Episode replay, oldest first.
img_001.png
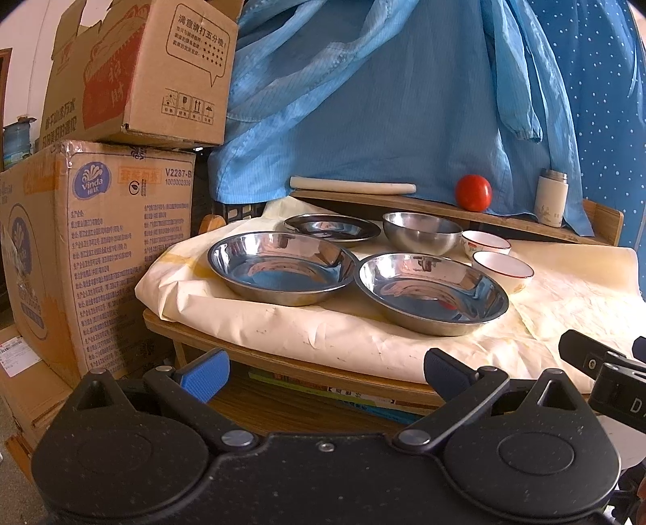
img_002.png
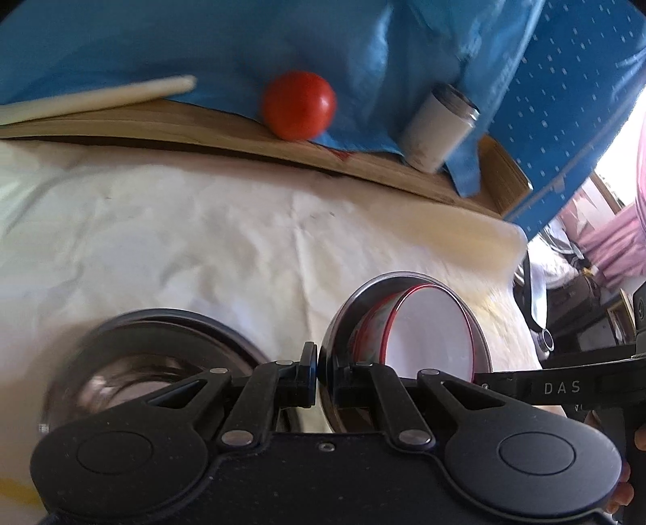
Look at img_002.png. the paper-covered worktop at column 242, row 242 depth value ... 27 centimeters
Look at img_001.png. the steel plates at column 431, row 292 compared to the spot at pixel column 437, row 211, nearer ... the steel plates at column 431, row 292
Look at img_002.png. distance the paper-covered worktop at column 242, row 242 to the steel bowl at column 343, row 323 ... 16 centimeters
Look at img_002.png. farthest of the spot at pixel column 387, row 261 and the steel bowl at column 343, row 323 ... the spot at pixel column 387, row 261
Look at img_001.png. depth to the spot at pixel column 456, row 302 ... 30 centimeters
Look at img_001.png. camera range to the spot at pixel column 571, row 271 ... 42 centimeters
